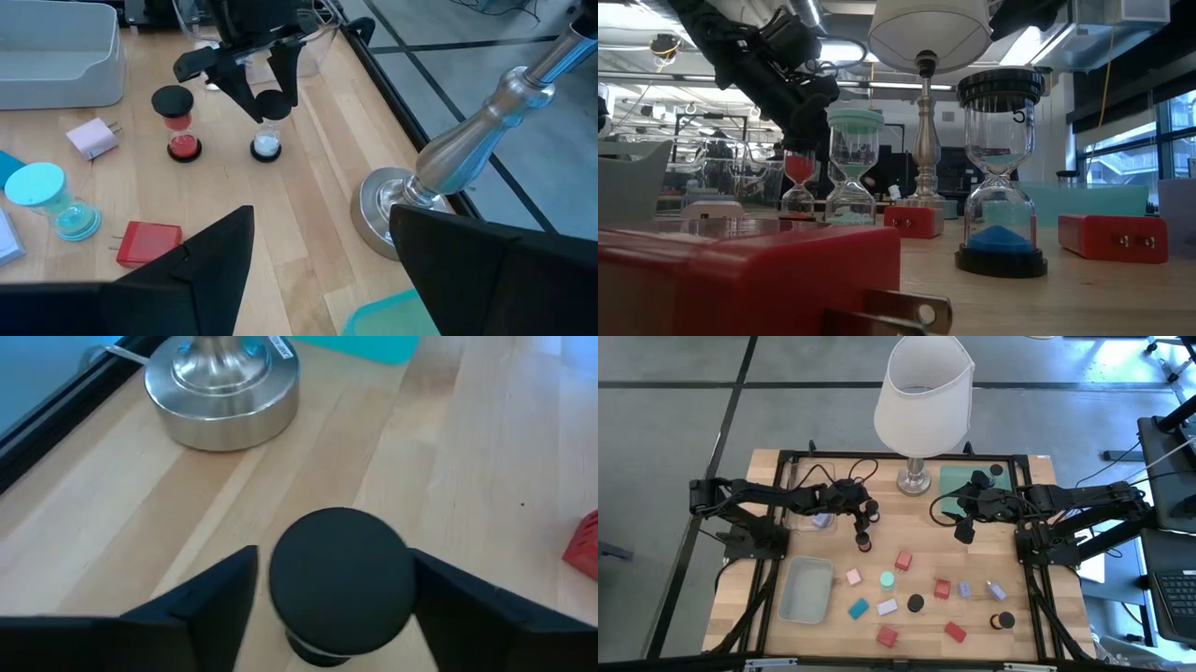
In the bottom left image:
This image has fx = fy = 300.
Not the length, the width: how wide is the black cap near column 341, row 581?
0.045 m
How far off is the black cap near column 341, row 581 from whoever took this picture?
0.090 m
